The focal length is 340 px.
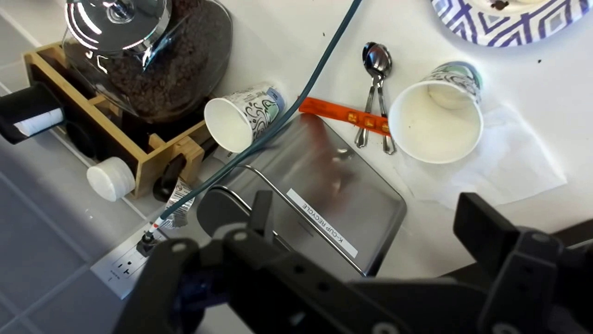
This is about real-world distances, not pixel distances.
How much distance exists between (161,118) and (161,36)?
145 millimetres

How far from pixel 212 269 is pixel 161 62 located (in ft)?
1.489

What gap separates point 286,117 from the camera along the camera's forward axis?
47.7 centimetres

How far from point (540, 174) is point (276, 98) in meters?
0.380

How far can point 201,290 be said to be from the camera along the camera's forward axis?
112mm

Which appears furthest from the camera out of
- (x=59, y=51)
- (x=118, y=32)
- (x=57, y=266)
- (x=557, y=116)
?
(x=59, y=51)

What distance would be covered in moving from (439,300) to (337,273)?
337 millimetres

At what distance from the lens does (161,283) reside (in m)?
0.092

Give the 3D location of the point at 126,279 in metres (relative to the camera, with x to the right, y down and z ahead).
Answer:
(-0.274, 0.176, 0.541)

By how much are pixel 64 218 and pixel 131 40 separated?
12.65 inches

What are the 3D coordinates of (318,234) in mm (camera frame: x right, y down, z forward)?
(26, 84, 427)

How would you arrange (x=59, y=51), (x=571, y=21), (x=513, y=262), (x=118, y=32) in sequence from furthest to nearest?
(x=59, y=51), (x=118, y=32), (x=571, y=21), (x=513, y=262)

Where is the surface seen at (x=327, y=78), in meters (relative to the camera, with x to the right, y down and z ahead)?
(0.044, -0.136, 0.514)

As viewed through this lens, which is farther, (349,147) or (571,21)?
(349,147)

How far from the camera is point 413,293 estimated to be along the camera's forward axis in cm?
9.1

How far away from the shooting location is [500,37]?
1.160 feet

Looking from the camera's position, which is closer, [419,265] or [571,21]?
[571,21]

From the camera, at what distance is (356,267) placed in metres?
0.429

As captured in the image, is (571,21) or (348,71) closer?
(571,21)

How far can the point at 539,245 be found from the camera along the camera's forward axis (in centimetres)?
11.0

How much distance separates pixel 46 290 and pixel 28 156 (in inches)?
9.61

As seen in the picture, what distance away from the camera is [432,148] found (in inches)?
15.02

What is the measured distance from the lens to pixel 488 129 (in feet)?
1.377
